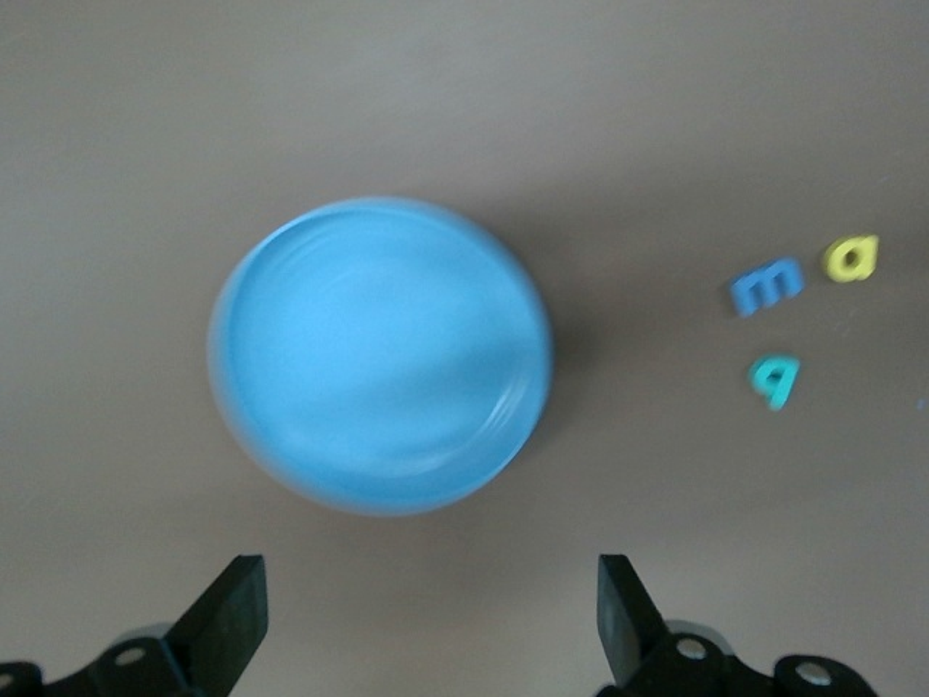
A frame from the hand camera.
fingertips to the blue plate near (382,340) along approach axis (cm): 19
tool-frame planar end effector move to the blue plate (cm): left by 4 and up by 5
